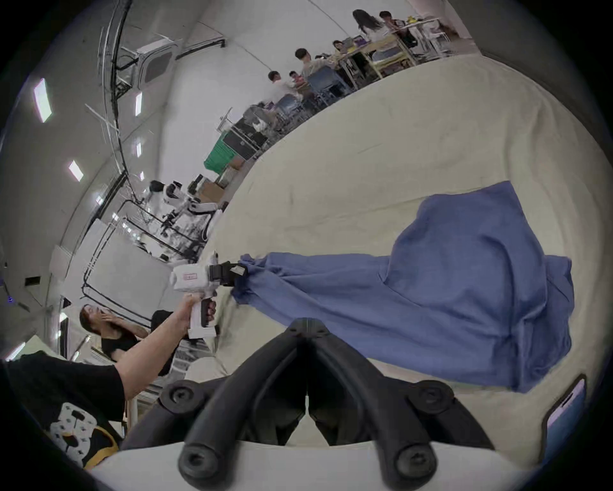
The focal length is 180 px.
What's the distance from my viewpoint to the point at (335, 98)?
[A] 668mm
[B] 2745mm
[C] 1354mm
[B] 2745mm
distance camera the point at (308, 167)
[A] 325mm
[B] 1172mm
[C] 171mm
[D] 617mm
[D] 617mm
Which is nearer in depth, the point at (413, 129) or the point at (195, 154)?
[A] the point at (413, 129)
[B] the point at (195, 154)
[A] the point at (413, 129)
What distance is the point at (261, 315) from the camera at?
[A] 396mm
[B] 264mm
[A] 396mm
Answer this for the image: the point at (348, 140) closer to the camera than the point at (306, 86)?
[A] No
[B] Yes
[B] Yes
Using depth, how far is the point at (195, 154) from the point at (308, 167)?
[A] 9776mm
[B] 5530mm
[A] 9776mm
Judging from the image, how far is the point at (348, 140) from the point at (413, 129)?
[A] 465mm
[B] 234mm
[B] 234mm
